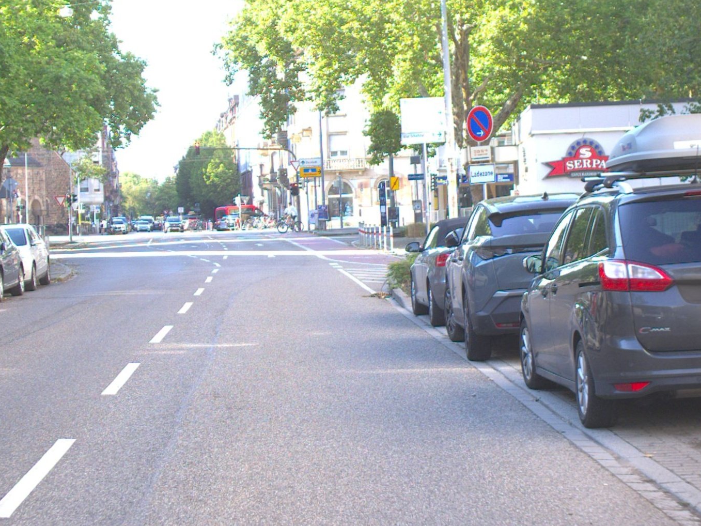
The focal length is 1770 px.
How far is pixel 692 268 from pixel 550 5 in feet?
163

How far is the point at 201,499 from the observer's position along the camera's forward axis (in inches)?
371

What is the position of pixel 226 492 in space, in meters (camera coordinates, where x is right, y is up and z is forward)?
(-0.68, -1.24, 9.61)

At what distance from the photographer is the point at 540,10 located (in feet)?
199

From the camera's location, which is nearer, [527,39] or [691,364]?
[691,364]

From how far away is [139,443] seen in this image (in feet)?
38.3

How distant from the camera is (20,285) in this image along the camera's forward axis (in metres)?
33.4

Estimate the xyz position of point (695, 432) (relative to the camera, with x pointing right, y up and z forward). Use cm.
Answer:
(233, -114, 1207)

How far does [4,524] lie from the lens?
28.0 ft

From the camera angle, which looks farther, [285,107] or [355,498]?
[285,107]

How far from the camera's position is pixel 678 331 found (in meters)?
11.6

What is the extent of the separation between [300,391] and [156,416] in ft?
7.41

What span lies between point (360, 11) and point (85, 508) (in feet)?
181

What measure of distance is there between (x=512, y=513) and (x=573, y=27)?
179 ft

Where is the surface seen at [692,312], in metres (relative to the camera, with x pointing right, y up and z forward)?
(2.22, -0.32, 11.58)

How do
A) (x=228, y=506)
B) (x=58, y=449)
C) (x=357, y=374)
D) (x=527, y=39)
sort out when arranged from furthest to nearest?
(x=527, y=39) → (x=357, y=374) → (x=58, y=449) → (x=228, y=506)

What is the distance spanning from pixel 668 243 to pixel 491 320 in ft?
17.6

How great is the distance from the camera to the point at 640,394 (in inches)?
460

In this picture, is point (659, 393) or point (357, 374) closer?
point (659, 393)

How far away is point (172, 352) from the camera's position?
1909 centimetres

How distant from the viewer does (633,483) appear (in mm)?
10073

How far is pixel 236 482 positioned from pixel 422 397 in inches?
187

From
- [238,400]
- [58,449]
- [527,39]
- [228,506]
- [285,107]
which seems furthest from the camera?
[285,107]
